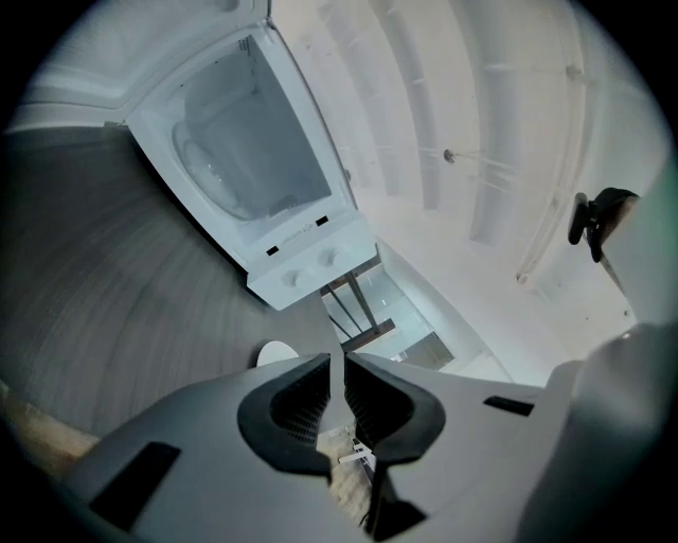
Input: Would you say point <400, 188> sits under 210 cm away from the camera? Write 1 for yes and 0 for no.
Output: 0
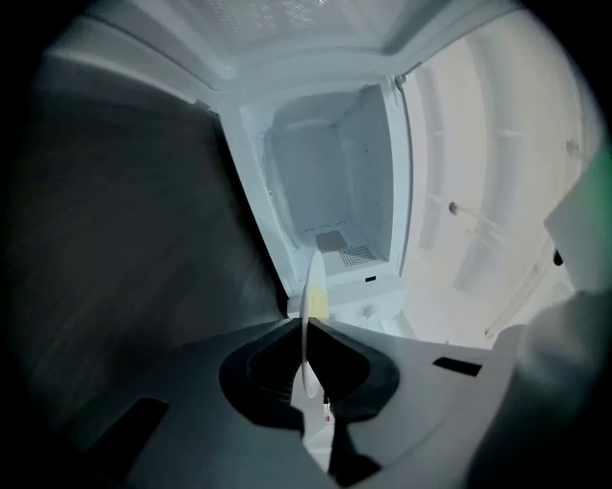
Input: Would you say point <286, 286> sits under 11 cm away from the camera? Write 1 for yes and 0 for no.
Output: 0
